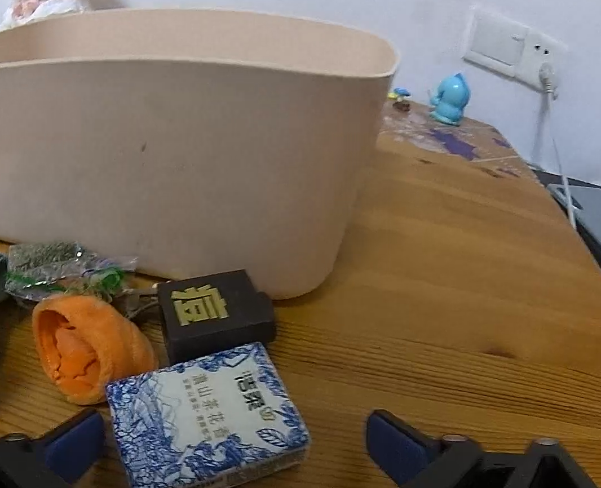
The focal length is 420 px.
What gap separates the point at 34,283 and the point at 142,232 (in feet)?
0.180

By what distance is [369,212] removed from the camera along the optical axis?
30.6 centimetres

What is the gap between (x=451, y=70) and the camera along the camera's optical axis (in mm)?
575

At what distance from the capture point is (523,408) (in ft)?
0.615

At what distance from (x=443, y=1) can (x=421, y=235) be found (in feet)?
1.411

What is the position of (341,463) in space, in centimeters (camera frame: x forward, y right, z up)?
(15.1, 1.9, -8.6)

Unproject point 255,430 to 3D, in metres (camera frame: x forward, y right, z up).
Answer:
(0.134, -0.014, -0.063)

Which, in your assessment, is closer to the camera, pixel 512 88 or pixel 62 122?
pixel 62 122

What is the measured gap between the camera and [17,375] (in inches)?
6.02

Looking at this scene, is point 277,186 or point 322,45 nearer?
point 277,186

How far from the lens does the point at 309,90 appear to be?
0.137 metres

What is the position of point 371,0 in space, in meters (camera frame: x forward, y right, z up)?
(0.525, 0.111, 0.350)

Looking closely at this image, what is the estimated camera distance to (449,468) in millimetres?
75

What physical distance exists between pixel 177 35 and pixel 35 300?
0.831 feet

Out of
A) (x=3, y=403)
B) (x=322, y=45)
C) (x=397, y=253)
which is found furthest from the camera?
(x=322, y=45)

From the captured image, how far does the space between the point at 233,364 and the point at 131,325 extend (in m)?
0.048

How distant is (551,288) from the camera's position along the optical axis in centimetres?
28.0

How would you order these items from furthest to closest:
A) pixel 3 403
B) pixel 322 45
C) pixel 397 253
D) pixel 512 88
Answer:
pixel 512 88 > pixel 322 45 > pixel 397 253 > pixel 3 403

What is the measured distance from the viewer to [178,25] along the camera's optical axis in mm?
310

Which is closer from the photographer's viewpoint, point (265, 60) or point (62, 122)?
point (62, 122)

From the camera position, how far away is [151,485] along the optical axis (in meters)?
0.112

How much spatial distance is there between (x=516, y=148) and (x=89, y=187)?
664 millimetres

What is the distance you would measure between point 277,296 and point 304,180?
0.068 metres
